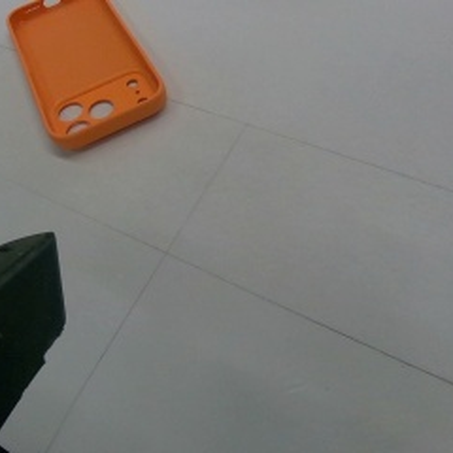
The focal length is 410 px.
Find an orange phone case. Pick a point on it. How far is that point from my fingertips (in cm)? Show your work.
Where the fingertips would meet: pixel (256, 257), depth ~ 11.2 cm
Orange phone case: pixel (99, 89), depth ~ 27.0 cm
Forward = object depth - fingertip depth = 27.0 - 11.2 = 15.8 cm
Right of the fingertips ~ -9.1 cm
Down from the fingertips ~ -9.9 cm
Total distance = sqrt(forward**2 + right**2 + down**2) = sqrt(15.8**2 + (-9.1)**2 + (-9.9)**2) = 20.7 cm
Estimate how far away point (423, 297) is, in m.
0.186
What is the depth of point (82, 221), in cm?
22.6
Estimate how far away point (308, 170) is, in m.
0.225
